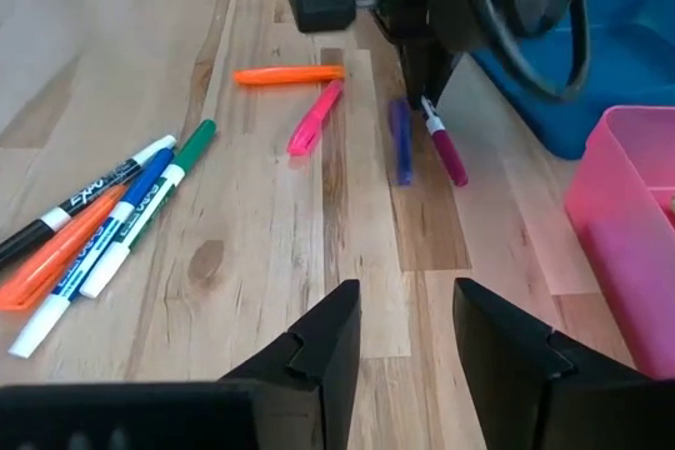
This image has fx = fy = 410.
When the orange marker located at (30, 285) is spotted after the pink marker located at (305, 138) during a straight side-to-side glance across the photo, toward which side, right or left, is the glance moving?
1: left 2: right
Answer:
1
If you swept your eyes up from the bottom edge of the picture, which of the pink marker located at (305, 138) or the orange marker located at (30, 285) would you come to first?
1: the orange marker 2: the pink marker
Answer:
1
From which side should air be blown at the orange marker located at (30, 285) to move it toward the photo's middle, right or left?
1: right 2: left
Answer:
2
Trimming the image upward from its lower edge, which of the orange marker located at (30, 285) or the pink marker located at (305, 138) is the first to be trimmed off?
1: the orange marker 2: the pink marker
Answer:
1
